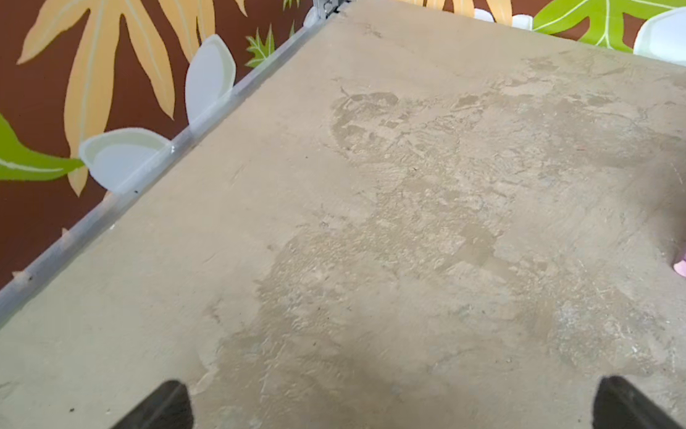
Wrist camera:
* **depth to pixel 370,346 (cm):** 22.0
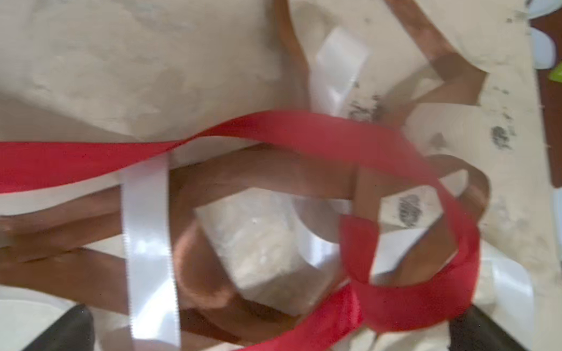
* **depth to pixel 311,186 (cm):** 19.6
